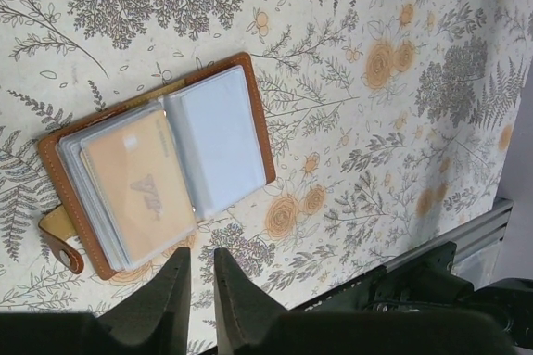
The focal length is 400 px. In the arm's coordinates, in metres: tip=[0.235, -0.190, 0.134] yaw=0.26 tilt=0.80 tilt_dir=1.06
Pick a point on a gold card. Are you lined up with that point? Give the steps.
Gold card: pixel (133, 163)
Where the gripper would land, going straight down: (99, 182)
Error right in the picture ≈ 0.022 m
Error up in the picture ≈ 0.009 m
Picture right, in the arm's axes = (cos(yaw), sin(yaw)) = (cos(0.26), sin(0.26)) = (0.966, 0.257)
Picture up, in the arm's axes = (-sin(yaw), cos(yaw)) = (-0.257, 0.966)
Move = error right × picture right + error up × picture up = 0.022 × (0.966, 0.257) + 0.009 × (-0.257, 0.966) = (0.019, 0.014) m
Target = tip + move = (0.235, -0.190) + (0.019, 0.014) = (0.254, -0.176) m
Distance to move = √(0.019² + 0.014²) = 0.024 m
Lined up (within 0.02 m)? 0.024 ≥ 0.02, so no
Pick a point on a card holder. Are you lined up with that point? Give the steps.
Card holder: pixel (69, 214)
Where the gripper would land, going straight down: (99, 182)
Error right in the picture ≈ -0.015 m
Error up in the picture ≈ -0.021 m
Picture right, in the arm's axes = (cos(yaw), sin(yaw)) = (cos(0.26), sin(0.26)) = (0.966, 0.257)
Picture up, in the arm's axes = (-sin(yaw), cos(yaw)) = (-0.257, 0.966)
Move = error right × picture right + error up × picture up = -0.015 × (0.966, 0.257) + (-0.021) × (-0.257, 0.966) = (-0.009, -0.024) m
Target = tip + move = (0.235, -0.190) + (-0.009, -0.024) = (0.226, -0.214) m
Distance to move = √((-0.009)² + (-0.024)²) = 0.026 m
Lined up (within 0.02 m)? 0.026 ≥ 0.02, so no
